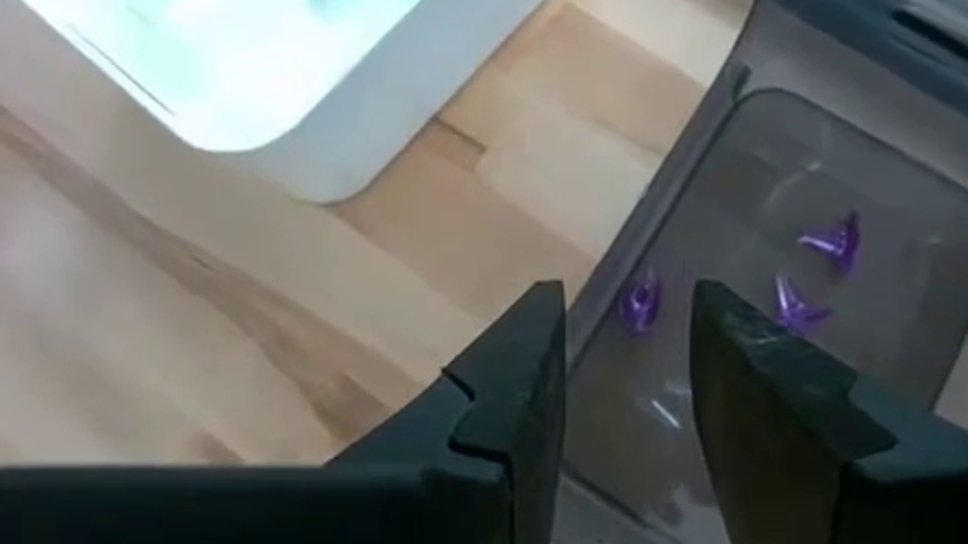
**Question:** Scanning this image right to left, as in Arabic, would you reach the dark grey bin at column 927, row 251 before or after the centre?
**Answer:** Before

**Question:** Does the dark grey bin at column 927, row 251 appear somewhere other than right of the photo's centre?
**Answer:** No

